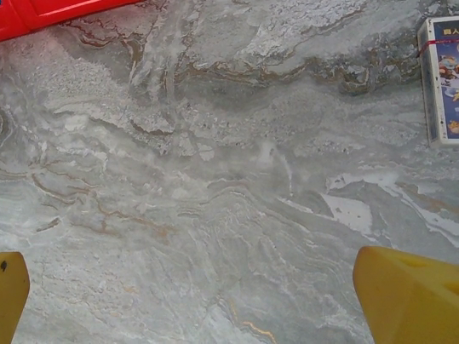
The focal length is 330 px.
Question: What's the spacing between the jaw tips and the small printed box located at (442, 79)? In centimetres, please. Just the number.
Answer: 21.7

